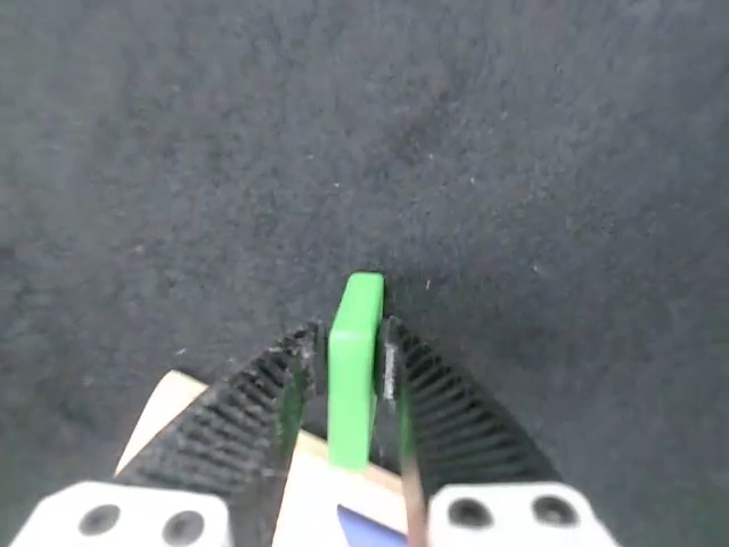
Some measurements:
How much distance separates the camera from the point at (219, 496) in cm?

7.9

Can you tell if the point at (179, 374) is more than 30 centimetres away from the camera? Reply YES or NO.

NO

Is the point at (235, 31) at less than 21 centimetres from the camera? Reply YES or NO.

YES

